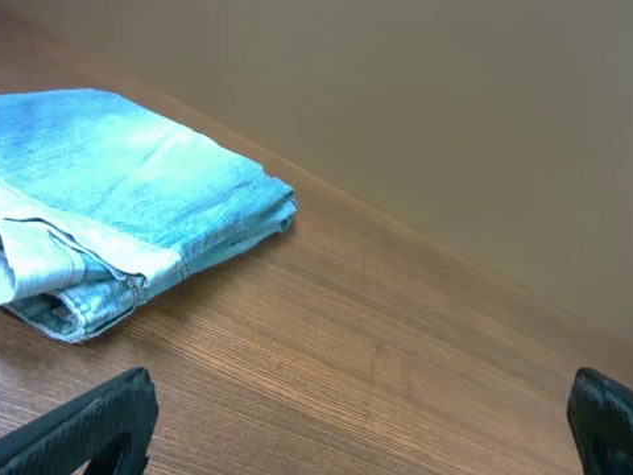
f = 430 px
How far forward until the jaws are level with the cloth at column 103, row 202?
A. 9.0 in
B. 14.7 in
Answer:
A
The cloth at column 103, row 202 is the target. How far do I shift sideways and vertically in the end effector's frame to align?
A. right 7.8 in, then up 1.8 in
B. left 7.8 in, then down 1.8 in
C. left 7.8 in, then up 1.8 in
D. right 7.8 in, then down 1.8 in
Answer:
B
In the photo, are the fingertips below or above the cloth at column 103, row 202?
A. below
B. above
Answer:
A
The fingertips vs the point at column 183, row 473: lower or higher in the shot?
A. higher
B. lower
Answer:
A
